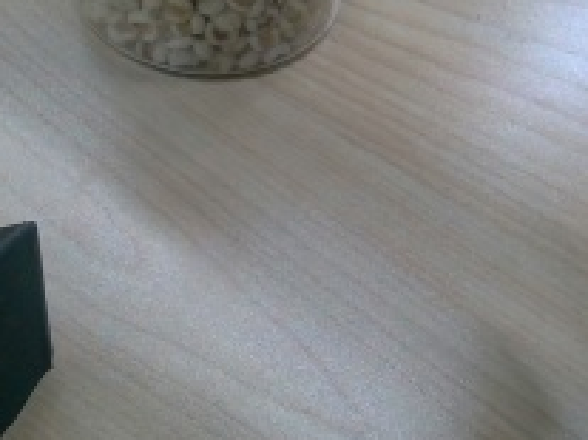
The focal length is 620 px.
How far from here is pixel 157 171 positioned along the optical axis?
0.409 feet

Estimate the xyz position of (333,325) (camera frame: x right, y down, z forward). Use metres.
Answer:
(0.007, 0.019, 0.114)

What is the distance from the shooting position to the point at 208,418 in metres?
0.103

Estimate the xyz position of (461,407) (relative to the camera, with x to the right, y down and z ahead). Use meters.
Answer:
(0.030, 0.033, 0.110)

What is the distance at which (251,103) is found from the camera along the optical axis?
13.6cm

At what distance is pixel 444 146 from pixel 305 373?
61 millimetres

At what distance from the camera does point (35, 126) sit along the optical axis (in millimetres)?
126

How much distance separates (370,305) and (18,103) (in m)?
0.084

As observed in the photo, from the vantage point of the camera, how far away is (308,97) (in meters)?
0.139

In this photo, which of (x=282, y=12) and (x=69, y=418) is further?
(x=282, y=12)

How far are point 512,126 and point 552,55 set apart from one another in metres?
0.028

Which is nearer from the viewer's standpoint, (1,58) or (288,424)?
(288,424)

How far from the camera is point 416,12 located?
0.157 m

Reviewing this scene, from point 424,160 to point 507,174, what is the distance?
1.9 centimetres

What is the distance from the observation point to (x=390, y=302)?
118 mm

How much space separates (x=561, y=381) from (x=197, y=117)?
0.089 meters

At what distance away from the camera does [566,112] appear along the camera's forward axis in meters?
0.148

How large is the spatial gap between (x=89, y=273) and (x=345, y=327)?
0.048 meters

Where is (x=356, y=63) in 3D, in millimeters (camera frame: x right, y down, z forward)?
(15, -37, 146)

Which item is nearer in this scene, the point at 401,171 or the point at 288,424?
the point at 288,424

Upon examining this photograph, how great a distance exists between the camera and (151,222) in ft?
0.390
